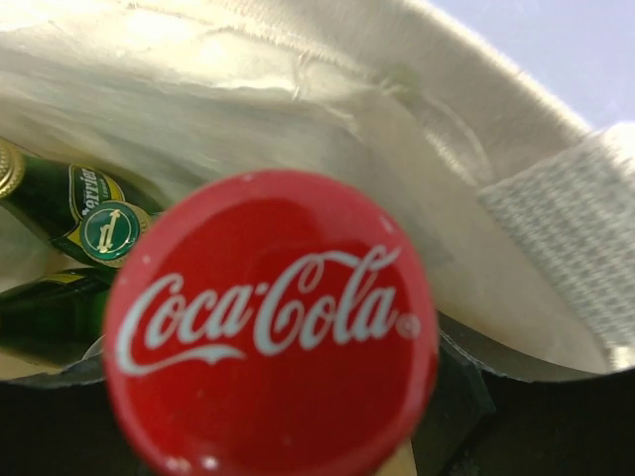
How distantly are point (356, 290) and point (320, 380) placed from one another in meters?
0.016

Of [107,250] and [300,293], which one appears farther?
[107,250]

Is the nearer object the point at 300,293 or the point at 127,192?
the point at 300,293

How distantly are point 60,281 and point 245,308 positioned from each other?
20.4 centimetres

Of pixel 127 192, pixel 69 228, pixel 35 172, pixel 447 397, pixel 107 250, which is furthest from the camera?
pixel 127 192

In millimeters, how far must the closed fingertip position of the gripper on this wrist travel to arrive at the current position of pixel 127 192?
168

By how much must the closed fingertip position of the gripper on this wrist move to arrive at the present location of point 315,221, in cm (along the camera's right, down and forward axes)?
(0.2, -2.4, -7.7)

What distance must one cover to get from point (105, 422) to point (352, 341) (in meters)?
0.041

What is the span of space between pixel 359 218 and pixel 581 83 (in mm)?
196

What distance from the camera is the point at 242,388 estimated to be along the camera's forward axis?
0.062 meters

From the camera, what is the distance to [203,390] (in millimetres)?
61

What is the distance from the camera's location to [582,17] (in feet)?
0.589

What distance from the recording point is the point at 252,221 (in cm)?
7.1

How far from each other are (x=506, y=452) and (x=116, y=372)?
0.065 m

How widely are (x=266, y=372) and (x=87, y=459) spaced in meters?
0.030

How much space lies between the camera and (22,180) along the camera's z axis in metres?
0.177

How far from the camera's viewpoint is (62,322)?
0.210 meters

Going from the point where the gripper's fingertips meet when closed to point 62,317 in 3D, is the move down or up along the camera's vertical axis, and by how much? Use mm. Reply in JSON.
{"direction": "down", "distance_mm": 22}

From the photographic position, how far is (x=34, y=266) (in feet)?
0.835

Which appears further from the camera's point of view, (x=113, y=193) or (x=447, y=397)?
(x=113, y=193)

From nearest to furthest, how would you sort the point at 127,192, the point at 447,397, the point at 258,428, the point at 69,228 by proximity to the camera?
the point at 258,428
the point at 447,397
the point at 69,228
the point at 127,192

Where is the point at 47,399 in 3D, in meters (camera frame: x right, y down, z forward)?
(-0.032, 0.019, 0.046)

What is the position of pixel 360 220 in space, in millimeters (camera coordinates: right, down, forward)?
(8, -3, 73)

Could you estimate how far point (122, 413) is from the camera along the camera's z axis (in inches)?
2.34

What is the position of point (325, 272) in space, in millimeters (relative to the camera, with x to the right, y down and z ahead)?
(2, 6, 69)

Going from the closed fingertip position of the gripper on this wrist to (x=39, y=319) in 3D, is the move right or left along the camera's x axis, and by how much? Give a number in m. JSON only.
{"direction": "left", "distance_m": 0.140}

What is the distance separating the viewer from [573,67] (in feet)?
0.648
